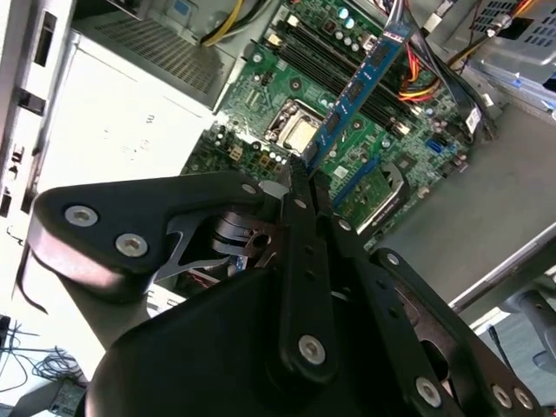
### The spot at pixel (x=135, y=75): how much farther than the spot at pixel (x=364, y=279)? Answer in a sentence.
Measured from the camera, the spot at pixel (x=135, y=75) sits behind the spot at pixel (x=364, y=279) by 93 millimetres.

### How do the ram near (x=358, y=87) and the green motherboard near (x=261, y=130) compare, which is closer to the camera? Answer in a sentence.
Measured from the camera, the closer of the ram near (x=358, y=87) and the green motherboard near (x=261, y=130) is the ram.

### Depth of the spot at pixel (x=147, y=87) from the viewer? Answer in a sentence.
The spot at pixel (x=147, y=87) sits 190 millimetres from the camera.

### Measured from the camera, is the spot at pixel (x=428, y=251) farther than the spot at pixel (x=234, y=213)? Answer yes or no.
Yes.

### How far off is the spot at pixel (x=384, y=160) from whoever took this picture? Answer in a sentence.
From the lens, the spot at pixel (x=384, y=160) is about 369 millimetres away.

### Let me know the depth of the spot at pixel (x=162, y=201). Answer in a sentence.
From where the picture was taken, the spot at pixel (x=162, y=201) is about 89 millimetres away.

